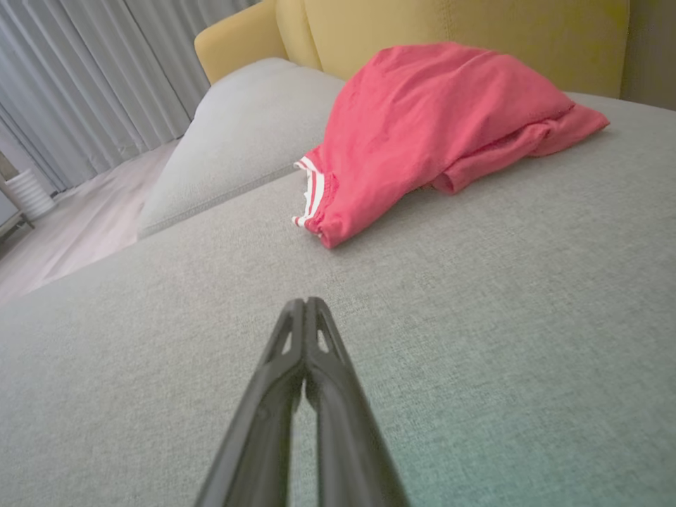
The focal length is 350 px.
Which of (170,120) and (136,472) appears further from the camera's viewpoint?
(170,120)

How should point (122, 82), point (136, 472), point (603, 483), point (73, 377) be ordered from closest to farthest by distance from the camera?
point (603, 483) → point (136, 472) → point (73, 377) → point (122, 82)

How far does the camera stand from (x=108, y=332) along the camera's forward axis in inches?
9.89

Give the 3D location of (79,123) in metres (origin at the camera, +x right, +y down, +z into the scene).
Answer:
(-2.428, -1.237, 3.093)

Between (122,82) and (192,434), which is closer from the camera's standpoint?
(192,434)

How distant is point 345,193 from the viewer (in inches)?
10.45

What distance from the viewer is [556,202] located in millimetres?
232

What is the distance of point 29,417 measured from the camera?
0.663ft

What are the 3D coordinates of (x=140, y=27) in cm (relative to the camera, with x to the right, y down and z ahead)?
(-168.7, -194.0, 290.6)

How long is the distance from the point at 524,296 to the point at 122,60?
12.570 ft

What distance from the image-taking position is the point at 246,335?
0.681ft

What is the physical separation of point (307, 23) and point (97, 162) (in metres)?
2.904

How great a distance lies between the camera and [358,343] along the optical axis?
183 millimetres

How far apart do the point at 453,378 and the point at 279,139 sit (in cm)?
56.7

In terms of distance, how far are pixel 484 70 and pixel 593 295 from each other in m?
0.207

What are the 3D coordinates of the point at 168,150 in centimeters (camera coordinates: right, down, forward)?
(-150.3, -92.0, 301.1)

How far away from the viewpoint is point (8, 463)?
0.178 m

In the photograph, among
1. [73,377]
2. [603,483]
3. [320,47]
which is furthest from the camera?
[320,47]

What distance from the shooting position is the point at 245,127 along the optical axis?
2.478 feet

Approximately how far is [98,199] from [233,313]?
2.845m

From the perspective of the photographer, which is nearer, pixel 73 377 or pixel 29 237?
pixel 73 377

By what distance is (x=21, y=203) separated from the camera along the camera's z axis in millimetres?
2471

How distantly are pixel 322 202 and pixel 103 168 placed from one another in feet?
12.881
